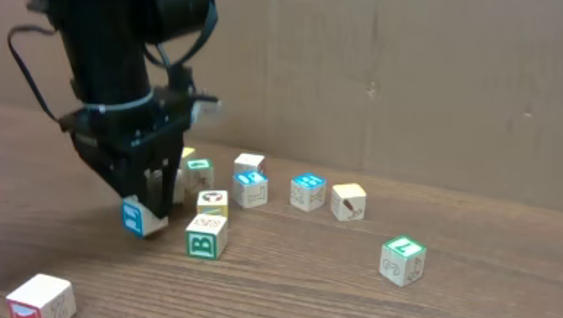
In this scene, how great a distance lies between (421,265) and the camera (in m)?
0.42

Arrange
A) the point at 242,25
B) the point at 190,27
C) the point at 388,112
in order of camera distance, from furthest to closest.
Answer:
the point at 242,25 > the point at 388,112 > the point at 190,27

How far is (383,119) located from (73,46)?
376mm

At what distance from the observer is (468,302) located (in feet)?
1.28

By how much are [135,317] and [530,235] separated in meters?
0.41

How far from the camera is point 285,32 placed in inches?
25.00

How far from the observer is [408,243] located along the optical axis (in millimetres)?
417

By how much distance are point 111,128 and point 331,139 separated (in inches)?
12.95

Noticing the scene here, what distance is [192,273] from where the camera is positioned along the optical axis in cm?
42.8

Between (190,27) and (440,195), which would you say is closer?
(190,27)

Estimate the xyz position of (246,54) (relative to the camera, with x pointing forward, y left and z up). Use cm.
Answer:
(67.2, 4.6, 14.2)

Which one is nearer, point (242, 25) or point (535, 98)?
point (535, 98)

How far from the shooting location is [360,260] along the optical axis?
450mm

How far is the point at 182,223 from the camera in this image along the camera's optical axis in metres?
0.51

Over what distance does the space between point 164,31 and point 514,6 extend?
375 millimetres

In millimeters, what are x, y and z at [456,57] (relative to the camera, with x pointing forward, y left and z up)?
(551, -209, 119)

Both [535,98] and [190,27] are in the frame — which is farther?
[535,98]

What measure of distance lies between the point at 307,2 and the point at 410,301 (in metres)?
0.39

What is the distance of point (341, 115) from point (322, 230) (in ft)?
0.65

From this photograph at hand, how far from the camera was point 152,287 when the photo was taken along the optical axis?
40.8 cm

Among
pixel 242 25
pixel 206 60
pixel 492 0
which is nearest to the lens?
pixel 492 0

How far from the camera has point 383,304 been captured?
15.32 inches

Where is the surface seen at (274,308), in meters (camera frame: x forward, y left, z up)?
(0.384, 0.005, -0.122)
